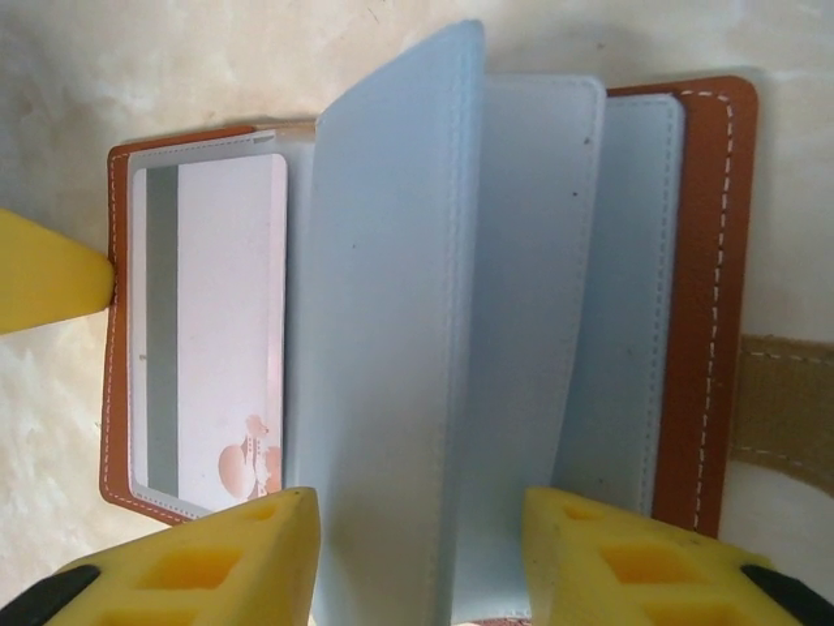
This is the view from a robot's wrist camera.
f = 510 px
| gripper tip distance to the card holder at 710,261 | 6.6 cm |
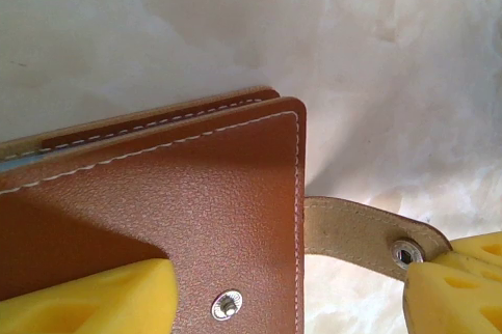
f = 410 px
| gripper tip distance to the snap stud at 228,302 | 2.3 cm |
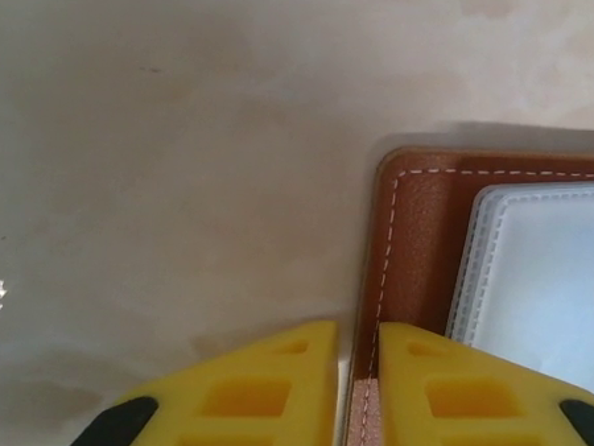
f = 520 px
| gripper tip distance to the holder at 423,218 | 2.7 cm |
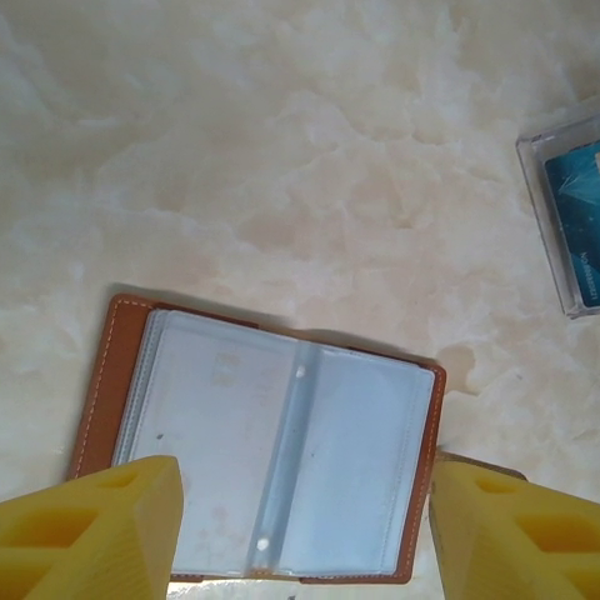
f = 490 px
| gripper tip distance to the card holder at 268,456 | 11.2 cm |
